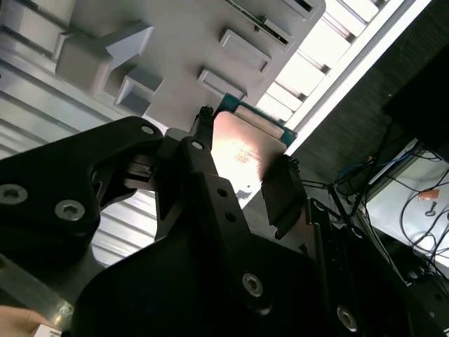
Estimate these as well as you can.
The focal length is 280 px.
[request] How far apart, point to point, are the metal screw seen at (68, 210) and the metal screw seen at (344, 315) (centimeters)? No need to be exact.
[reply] 7
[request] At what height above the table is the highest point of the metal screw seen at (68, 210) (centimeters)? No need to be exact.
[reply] 28
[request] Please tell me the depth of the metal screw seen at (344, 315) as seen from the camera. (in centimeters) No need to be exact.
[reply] 7
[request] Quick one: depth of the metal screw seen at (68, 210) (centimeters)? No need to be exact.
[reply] 6
